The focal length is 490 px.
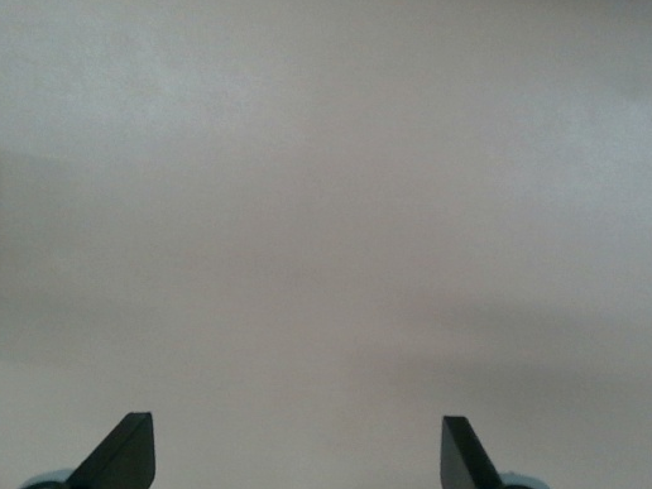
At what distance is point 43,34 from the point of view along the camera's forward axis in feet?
1.788

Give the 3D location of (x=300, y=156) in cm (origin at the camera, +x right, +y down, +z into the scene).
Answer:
(-2.9, -10.0, 55.5)

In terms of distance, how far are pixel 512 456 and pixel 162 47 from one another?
25.08 inches

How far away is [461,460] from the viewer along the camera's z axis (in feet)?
0.397

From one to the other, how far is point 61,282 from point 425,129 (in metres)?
0.462

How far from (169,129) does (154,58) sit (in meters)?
0.078

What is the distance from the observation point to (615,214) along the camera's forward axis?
1.815 feet

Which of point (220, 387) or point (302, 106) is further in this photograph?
point (220, 387)

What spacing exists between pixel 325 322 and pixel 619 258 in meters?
0.353

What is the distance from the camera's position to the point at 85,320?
59.0 cm

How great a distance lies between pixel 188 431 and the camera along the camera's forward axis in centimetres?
60.6

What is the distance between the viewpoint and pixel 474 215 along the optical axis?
55.8 cm

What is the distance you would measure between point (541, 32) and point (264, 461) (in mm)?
598

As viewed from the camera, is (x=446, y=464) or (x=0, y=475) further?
(x=0, y=475)

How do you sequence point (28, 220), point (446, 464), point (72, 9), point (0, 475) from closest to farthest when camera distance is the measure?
point (446, 464) → point (72, 9) → point (28, 220) → point (0, 475)

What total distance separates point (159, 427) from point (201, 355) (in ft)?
0.362

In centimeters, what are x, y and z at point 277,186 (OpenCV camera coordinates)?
(-5.5, -6.6, 56.1)

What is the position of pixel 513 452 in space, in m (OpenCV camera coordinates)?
(0.233, 0.259, 0.597)

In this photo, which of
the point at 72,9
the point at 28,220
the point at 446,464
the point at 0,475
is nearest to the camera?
the point at 446,464

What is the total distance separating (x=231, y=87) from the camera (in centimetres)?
54.7

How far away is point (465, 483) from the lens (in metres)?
0.119

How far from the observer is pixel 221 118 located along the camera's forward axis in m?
0.552

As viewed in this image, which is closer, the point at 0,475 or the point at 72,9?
the point at 72,9
